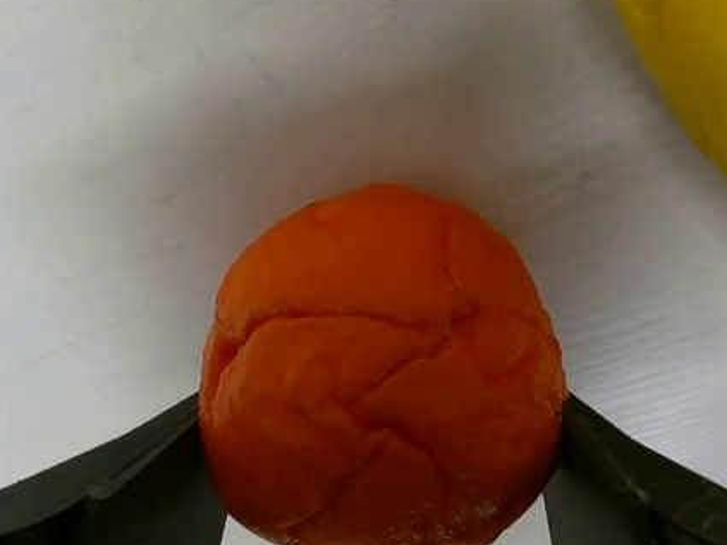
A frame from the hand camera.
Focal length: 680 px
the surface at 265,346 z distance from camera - 0.107 m
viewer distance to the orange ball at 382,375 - 0.103 m
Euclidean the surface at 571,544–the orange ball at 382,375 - 0.044 m
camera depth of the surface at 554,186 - 0.131 m
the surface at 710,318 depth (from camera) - 0.152 m
